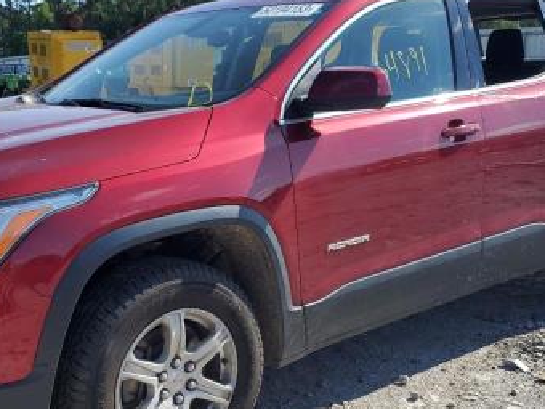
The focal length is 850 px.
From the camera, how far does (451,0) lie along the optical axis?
431 cm

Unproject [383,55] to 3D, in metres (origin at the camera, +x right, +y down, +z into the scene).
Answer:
(0.50, -0.67, 3.92)

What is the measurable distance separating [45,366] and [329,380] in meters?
1.80

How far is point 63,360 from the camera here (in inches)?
111

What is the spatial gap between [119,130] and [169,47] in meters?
1.26

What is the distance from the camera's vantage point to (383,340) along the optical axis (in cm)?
469

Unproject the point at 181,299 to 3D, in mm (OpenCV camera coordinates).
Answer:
(-320, 334, 2989)

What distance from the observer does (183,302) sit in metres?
3.00

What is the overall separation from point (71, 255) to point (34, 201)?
0.21m

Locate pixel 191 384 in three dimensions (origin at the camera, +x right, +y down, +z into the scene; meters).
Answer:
(-0.30, 0.66, 3.10)

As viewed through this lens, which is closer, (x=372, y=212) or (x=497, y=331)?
(x=372, y=212)

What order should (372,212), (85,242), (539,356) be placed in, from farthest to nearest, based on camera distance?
(539,356), (372,212), (85,242)

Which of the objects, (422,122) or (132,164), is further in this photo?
(422,122)

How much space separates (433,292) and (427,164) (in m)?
0.61

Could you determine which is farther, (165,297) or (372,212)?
(372,212)

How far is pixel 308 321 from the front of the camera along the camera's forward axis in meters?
3.43

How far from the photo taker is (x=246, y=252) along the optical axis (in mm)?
3269

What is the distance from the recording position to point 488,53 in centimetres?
472

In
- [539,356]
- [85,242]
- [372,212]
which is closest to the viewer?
[85,242]

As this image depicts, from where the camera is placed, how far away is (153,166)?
292 cm

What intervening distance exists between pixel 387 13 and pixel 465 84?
1.78 feet

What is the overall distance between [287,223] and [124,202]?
0.72 m

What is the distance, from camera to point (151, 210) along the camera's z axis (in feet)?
9.44
